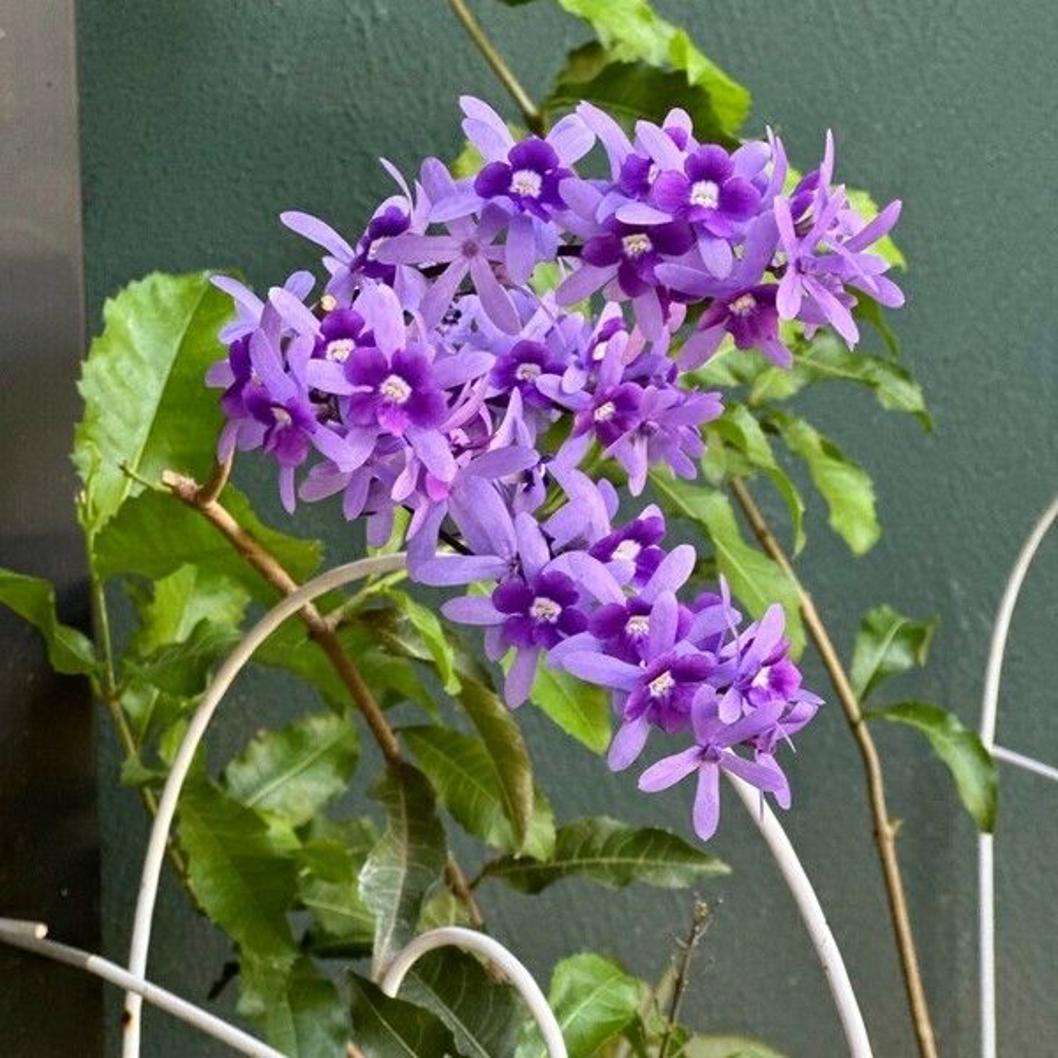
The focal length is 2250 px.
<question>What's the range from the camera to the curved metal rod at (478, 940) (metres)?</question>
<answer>about 0.714 m</answer>
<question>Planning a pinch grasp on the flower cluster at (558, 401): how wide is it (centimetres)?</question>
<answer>about 20.4 cm</answer>
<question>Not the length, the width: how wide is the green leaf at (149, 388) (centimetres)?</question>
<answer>about 5.3 cm</answer>
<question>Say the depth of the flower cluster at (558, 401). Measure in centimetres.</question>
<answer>about 60.7 cm</answer>
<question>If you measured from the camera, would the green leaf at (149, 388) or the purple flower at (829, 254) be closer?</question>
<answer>the purple flower</answer>
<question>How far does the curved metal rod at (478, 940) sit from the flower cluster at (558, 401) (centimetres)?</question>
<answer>about 19.8 cm</answer>
